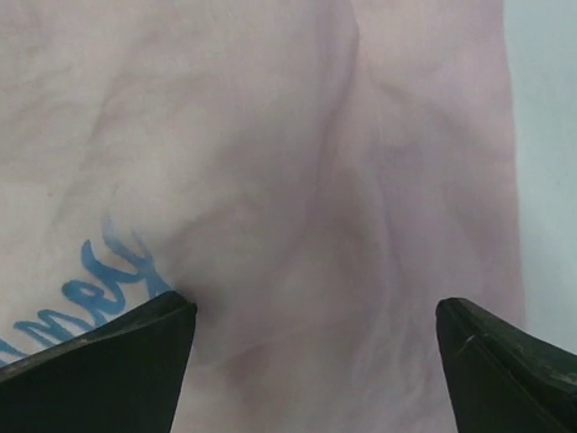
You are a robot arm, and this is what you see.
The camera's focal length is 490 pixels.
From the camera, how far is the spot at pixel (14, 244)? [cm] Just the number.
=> 15.1
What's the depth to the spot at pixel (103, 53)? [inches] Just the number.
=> 5.1
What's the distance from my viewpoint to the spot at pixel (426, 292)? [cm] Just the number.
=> 17.0
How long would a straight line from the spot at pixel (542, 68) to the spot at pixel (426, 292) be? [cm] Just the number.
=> 8.2
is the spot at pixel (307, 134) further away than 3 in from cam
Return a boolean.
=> True
